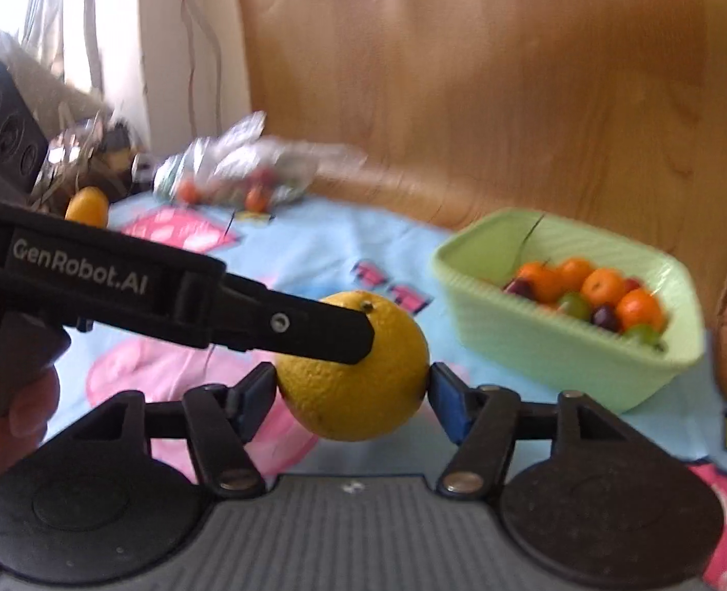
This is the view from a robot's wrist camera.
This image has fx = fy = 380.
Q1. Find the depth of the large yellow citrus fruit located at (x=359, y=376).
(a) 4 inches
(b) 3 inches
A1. (a) 4 inches

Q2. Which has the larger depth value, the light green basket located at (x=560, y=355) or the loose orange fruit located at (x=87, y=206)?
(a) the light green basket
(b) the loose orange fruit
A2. (b) the loose orange fruit

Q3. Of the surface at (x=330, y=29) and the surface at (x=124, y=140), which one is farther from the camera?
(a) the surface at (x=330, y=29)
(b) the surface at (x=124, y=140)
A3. (b) the surface at (x=124, y=140)

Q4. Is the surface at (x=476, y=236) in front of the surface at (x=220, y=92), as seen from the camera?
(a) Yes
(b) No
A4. (a) Yes

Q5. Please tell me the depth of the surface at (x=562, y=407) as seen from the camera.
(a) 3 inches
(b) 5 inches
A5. (a) 3 inches

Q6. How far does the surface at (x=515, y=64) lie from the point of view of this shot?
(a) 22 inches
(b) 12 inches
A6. (b) 12 inches

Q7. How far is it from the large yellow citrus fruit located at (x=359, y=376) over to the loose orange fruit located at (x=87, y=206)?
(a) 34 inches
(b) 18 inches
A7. (b) 18 inches

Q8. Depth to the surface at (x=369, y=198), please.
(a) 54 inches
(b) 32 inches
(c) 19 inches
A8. (c) 19 inches

